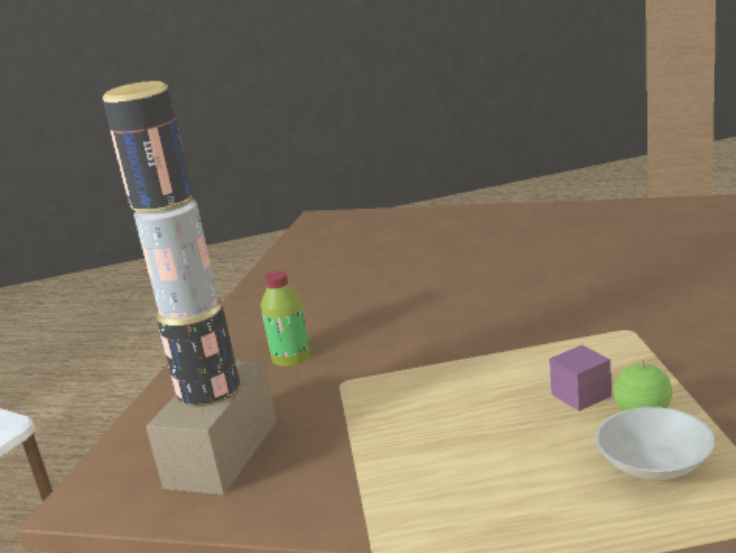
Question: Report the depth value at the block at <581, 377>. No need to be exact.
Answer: approx. 108 centimeters

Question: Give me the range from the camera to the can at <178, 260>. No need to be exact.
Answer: approx. 98 centimeters

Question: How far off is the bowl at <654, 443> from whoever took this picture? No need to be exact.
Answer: approx. 101 centimeters

